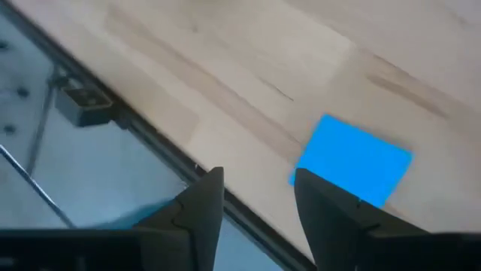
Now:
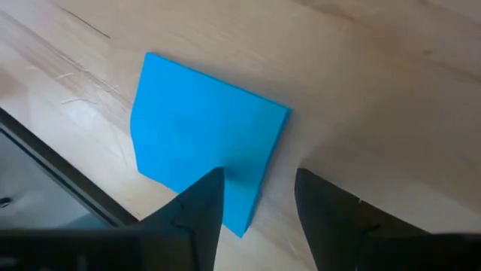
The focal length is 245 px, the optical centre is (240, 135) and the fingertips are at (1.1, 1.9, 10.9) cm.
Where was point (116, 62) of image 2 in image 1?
[297, 117]
